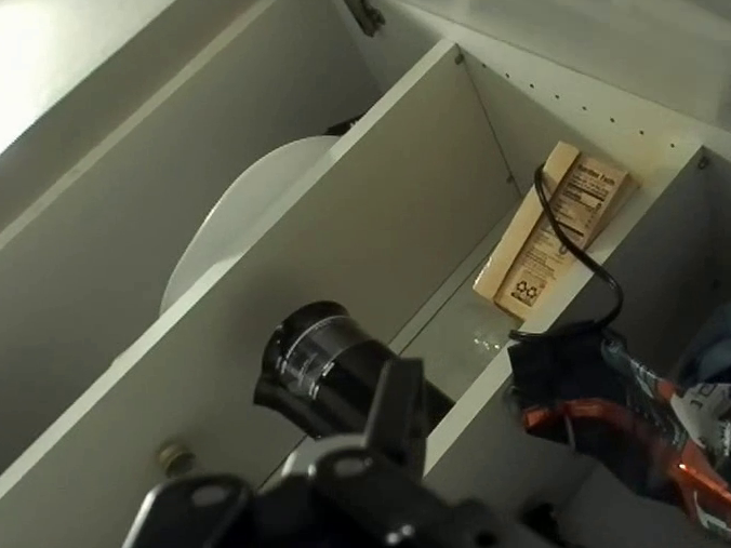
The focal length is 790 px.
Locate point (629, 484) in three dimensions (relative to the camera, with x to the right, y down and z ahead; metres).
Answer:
(0.189, 0.152, 0.548)

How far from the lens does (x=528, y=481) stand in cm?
66.4

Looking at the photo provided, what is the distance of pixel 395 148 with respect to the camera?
78.1 cm

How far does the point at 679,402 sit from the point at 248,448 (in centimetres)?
49.3

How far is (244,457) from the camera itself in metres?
0.827

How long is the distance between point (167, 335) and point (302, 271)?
0.442ft

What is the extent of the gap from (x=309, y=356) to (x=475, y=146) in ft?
1.028

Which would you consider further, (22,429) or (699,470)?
(22,429)

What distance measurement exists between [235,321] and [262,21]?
0.364m

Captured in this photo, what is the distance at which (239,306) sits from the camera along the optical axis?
0.746 metres

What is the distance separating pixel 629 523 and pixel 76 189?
640mm

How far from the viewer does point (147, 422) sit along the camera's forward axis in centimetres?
73.8

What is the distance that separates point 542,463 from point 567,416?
0.096m

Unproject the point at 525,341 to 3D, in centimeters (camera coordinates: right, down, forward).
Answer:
(11.5, 4.9, 56.3)

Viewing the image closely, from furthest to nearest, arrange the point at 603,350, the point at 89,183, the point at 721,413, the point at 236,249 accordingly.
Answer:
the point at 89,183 > the point at 236,249 > the point at 603,350 > the point at 721,413

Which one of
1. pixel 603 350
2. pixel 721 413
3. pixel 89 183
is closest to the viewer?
pixel 721 413

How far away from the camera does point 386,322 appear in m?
0.877

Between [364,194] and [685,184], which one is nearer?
[685,184]

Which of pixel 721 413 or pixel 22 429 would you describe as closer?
pixel 721 413

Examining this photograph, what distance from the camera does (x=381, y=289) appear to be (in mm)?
850

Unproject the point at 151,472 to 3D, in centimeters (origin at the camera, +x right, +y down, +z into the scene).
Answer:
(-19.0, 18.1, 76.3)

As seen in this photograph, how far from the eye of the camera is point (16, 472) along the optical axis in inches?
27.30

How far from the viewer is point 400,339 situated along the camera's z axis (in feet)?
2.963
